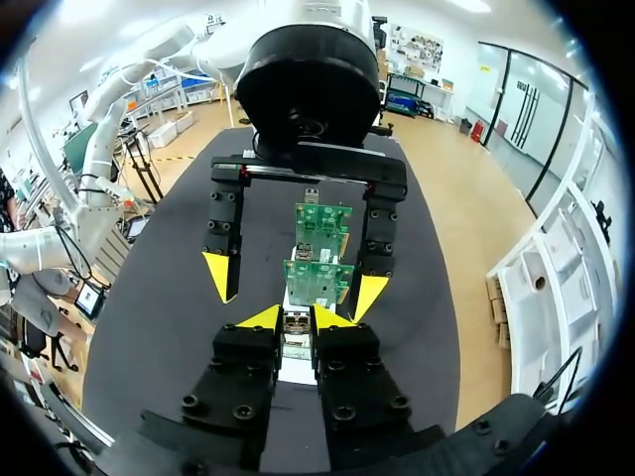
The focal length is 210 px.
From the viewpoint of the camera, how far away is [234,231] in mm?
140

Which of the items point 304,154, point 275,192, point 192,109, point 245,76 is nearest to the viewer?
point 245,76

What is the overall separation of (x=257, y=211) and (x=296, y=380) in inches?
12.93

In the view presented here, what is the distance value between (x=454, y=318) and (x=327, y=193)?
374mm

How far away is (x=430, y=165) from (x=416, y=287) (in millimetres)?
2183

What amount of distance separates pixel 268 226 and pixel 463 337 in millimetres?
1267

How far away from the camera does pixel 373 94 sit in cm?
6.8

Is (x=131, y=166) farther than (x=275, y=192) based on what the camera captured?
Yes

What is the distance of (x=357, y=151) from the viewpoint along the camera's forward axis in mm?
123

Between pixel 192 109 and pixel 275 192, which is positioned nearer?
pixel 275 192

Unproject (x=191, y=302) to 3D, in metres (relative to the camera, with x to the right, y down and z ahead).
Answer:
(-0.189, 0.119, 0.301)

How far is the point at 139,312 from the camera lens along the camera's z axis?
276 mm

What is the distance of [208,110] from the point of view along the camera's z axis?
127.80 inches

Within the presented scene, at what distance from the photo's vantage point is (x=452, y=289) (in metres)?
1.05

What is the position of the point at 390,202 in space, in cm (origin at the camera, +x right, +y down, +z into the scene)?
(5.7, -1.9, 13.2)

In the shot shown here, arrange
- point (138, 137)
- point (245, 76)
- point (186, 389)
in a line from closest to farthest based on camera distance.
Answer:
point (245, 76) < point (186, 389) < point (138, 137)

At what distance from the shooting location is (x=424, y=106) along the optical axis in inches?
117.62

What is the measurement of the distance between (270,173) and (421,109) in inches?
169.81

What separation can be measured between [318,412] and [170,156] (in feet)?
9.48

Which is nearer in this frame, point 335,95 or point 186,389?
point 335,95

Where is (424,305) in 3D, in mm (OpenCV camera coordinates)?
(201, 125, 297)

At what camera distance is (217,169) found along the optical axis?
134 millimetres

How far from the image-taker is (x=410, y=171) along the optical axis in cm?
54.4
